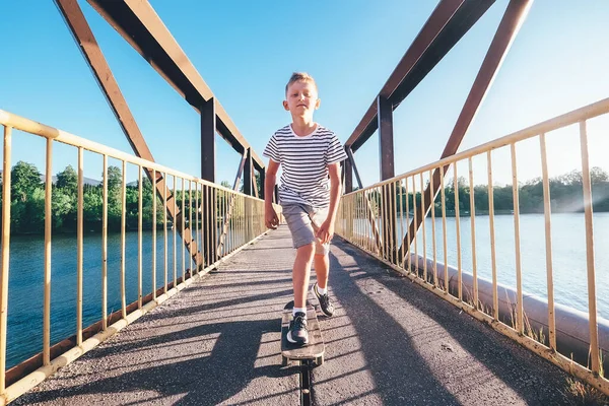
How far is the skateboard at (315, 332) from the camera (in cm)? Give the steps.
Edge pixels: (310, 304), (310, 364)
Physical size: about 24.5 cm
Size in pixels = 364 - 304 = 60 px
Focal length: about 290 px
Distance = focal length * physical size / size in pixels = 290 * 24.5 / 60 = 118.4 cm
